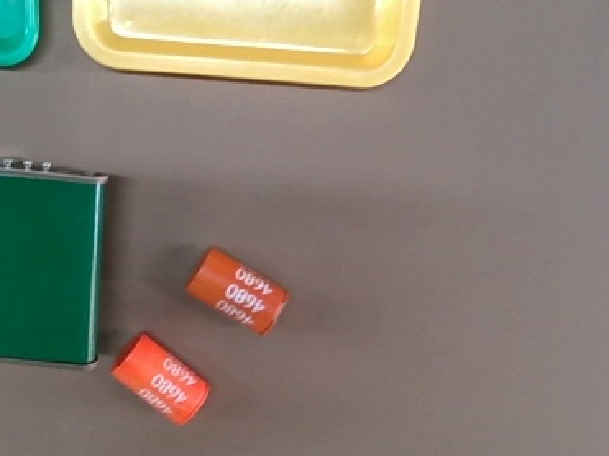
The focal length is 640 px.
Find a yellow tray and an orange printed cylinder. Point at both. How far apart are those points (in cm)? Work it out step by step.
Yellow tray: at (338, 28), depth ~ 51.6 cm
Orange printed cylinder: at (225, 282), depth ~ 54.3 cm
Offset in the image plane ~ 22.8 cm
Depth offset = 54.3 - 51.6 = 2.7 cm
Straight-line distance = sqrt(offset in the image plane**2 + depth offset**2) = sqrt(22.8**2 + 2.7**2) = 23.0 cm
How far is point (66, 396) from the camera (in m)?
0.606
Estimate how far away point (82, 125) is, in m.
0.535
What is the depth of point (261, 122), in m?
0.535
